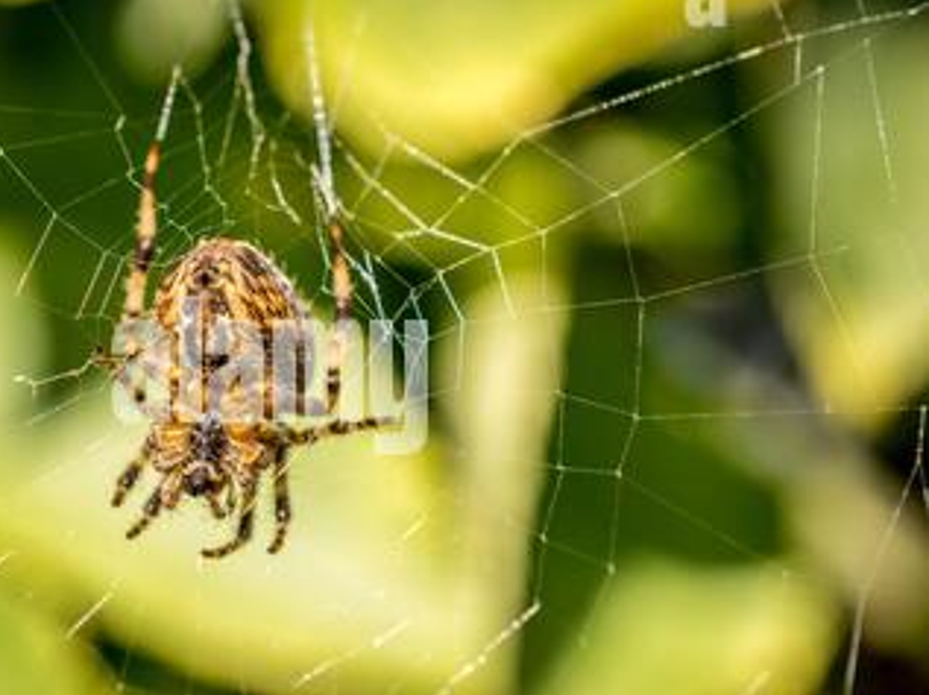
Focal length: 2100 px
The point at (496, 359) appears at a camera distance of 0.105 meters.
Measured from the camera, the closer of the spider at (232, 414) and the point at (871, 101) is the point at (871, 101).
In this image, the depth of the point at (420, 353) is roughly 0.106 meters.
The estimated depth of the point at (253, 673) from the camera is 0.104 meters.
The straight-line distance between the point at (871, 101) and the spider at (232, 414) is 0.048 meters.
